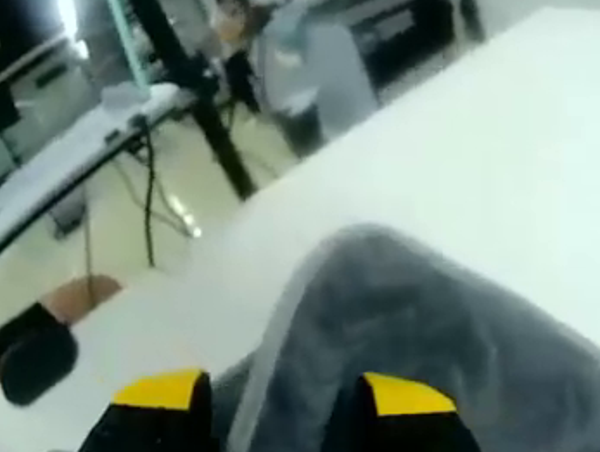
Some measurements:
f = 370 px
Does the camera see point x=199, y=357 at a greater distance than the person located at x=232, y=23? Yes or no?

No.

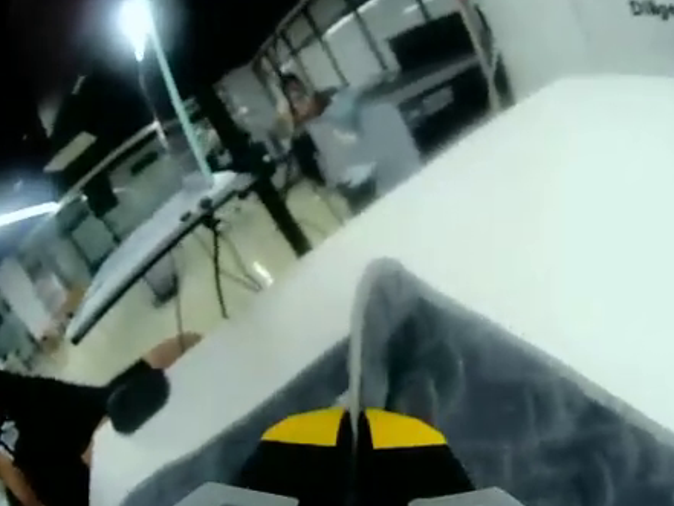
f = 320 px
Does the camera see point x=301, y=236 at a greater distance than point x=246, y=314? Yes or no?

Yes.

